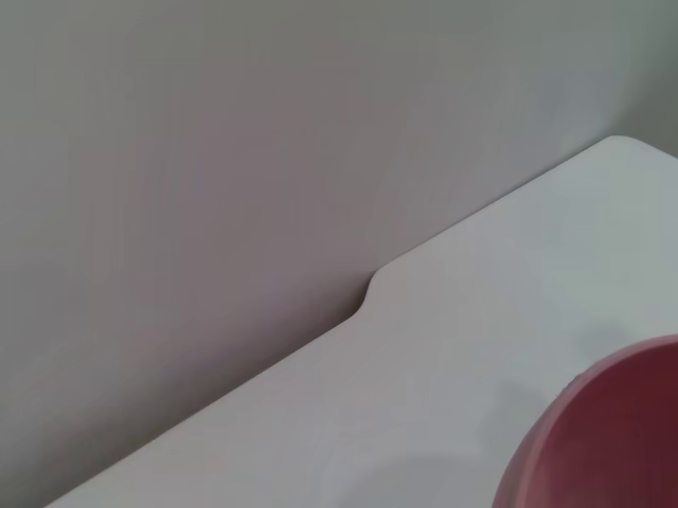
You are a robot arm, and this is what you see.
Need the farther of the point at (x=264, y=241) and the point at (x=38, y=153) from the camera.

Seen from the camera, of the point at (x=264, y=241) and the point at (x=38, y=153) the further one is the point at (x=264, y=241).

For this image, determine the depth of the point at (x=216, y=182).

The camera's distance to the point at (x=216, y=182) comes out to 32.4 cm.

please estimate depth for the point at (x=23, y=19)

The picture puts the point at (x=23, y=19) at a depth of 22.1 cm.

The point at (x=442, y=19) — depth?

Seen from the camera, the point at (x=442, y=19) lies at a depth of 37.7 cm.

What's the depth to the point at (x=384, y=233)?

The distance from the camera to the point at (x=384, y=233) is 46.6 cm.

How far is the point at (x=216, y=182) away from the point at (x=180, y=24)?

Measured in 3D, the distance from the point at (x=216, y=182) to the point at (x=180, y=24) is 8.3 cm.

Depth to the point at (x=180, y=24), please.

Measured from the camera, the point at (x=180, y=24) is 26.3 cm away.

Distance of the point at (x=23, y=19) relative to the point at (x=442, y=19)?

The point at (x=23, y=19) lies at a distance from the point at (x=442, y=19) of about 23.6 cm.

